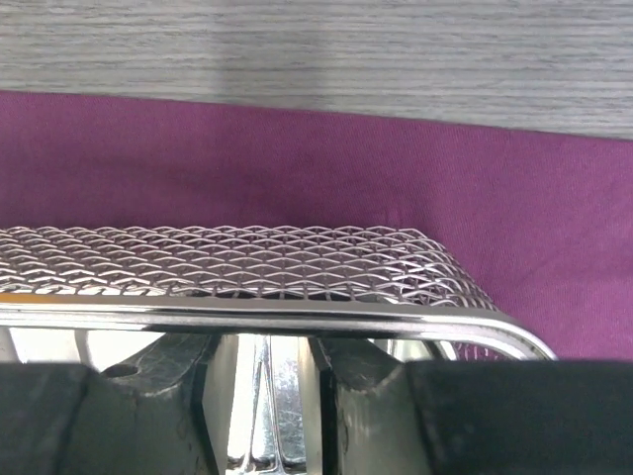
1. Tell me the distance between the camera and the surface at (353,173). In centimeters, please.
14.3
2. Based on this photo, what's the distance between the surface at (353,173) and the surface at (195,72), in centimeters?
6.0
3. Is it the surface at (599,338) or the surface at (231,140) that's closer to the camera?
surface at (231,140)
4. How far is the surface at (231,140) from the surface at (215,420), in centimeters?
8.5
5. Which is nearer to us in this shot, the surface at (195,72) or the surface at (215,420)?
surface at (215,420)
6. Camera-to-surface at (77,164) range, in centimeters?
13.8
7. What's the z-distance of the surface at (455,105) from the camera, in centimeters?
13.7
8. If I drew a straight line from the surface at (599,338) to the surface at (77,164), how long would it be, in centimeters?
20.0
